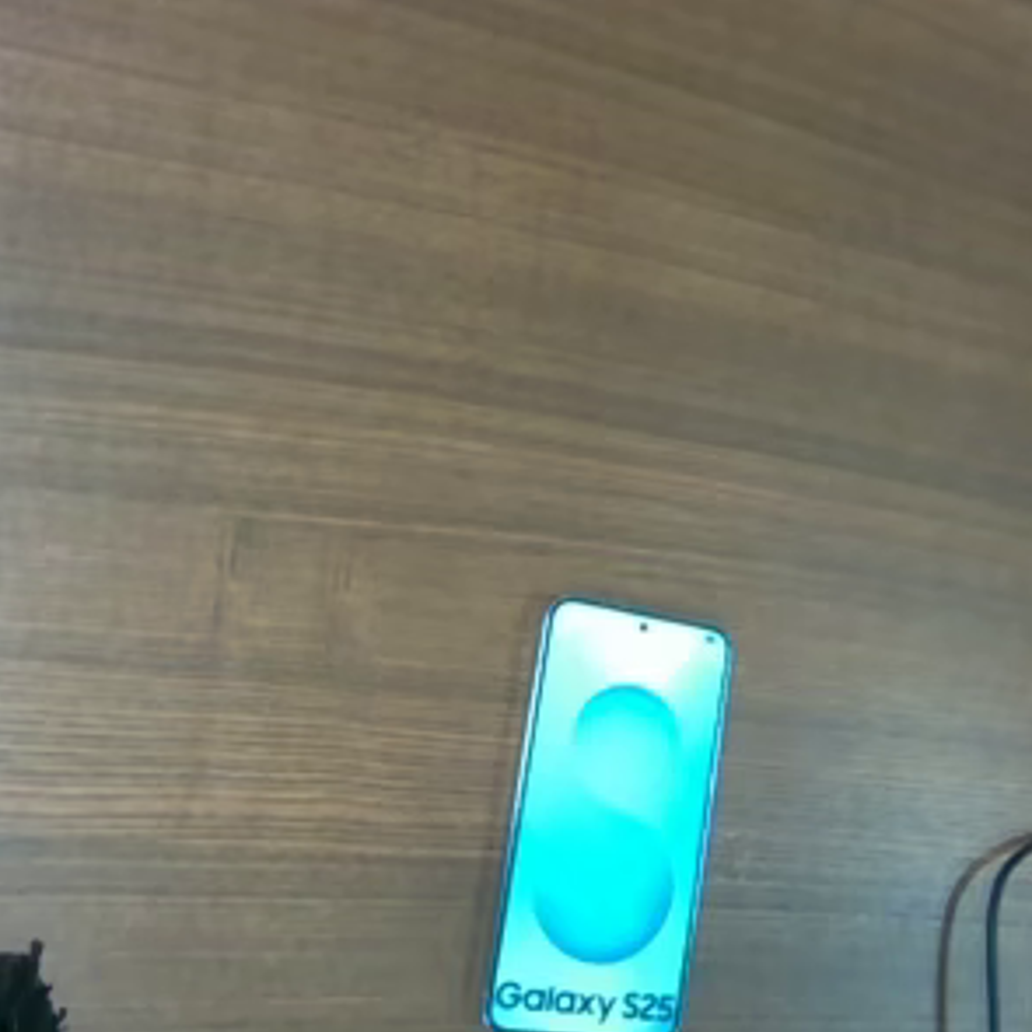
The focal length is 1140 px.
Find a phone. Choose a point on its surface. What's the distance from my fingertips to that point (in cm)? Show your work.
Where the fingertips would meet: at (596, 1023), depth ≈ 9.5 cm
Phone: at (631, 669), depth ≈ 39.7 cm
Forward = object depth - fingertip depth = 39.7 - 9.5 = 30.2 cm
Right of the fingertips ≈ 0.9 cm
Down from the fingertips ≈ -1.7 cm
Total distance = sqrt(forward^2 + right^2 + down^2) = sqrt(30.2^2 + 0.9^2 + (-1.7)^2) = 30.3 cm
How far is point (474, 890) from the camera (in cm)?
37.8
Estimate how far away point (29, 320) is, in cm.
34.4
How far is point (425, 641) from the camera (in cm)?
38.0
